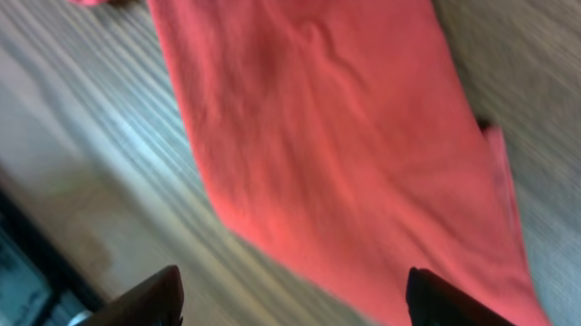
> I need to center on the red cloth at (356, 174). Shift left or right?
right
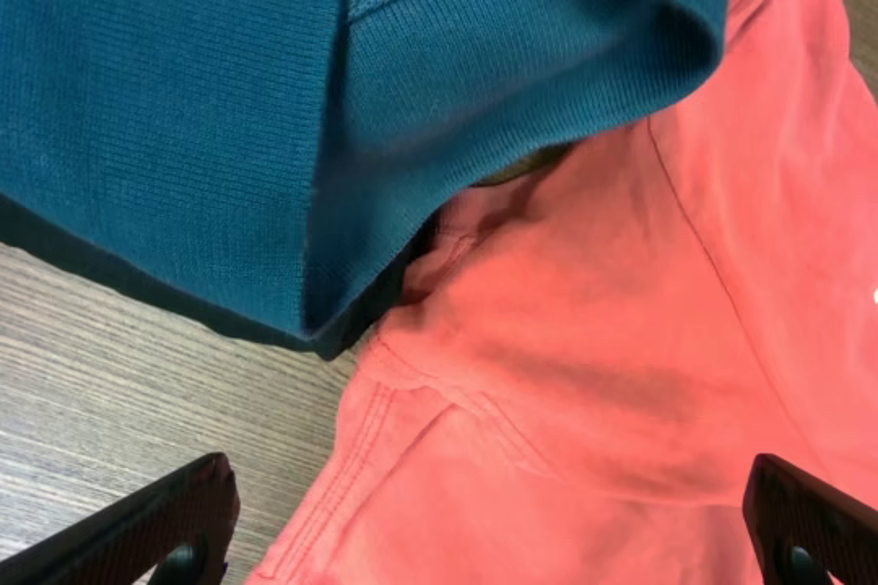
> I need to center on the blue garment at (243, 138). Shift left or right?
left
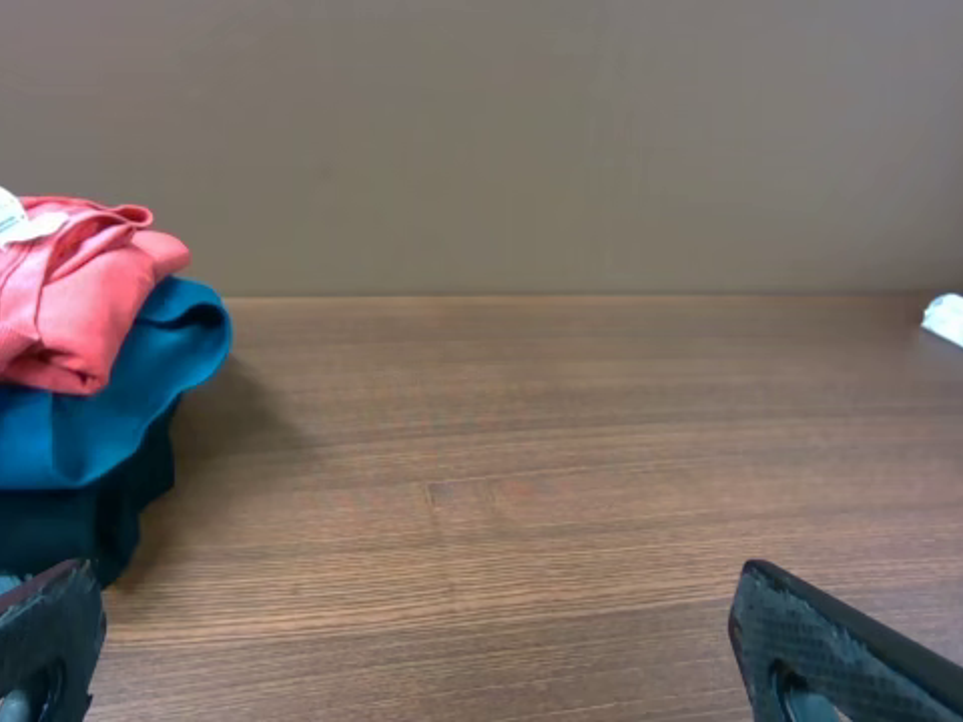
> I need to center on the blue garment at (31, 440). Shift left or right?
left
